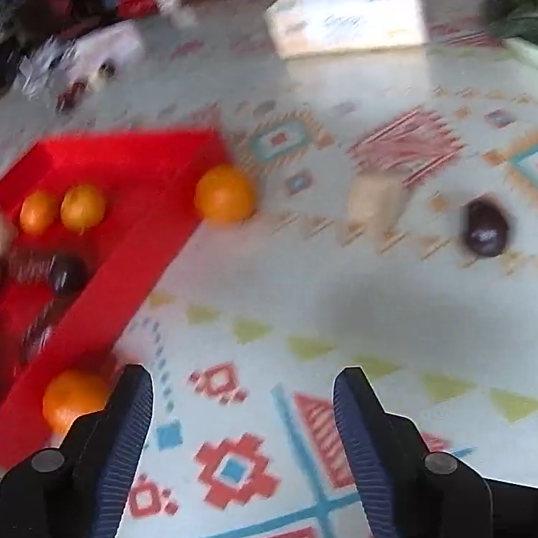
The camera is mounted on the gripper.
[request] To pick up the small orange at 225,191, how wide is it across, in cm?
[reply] Approximately 3.5 cm.
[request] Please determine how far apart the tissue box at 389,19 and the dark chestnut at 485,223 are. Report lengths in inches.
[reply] I'd say 9.8 in.
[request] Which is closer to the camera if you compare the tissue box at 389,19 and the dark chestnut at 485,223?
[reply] The dark chestnut, by the look of it.
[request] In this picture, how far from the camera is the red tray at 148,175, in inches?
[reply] 13.1 in from the camera.
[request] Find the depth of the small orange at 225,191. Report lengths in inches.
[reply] The camera is 9.6 in from the small orange at 225,191.
